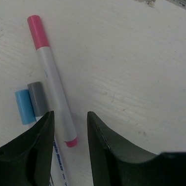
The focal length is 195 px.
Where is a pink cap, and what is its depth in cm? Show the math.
Location: (35, 30)
Edge pixels: (32, 15), (43, 47)
Apparent size = √((43 − 32)² + (47 − 15)²) = 34 px
Physical size ≈ 3.0 cm
Depth = focal length × physical size ÷ apparent size = 195 × 3.0 ÷ 34 = 17.2 cm
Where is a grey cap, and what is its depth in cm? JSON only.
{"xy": [36, 98], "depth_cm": 17.2}
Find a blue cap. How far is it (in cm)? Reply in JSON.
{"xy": [24, 107], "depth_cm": 17.1}
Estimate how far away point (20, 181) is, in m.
0.064
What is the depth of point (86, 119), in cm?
18.0
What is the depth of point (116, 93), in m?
0.181
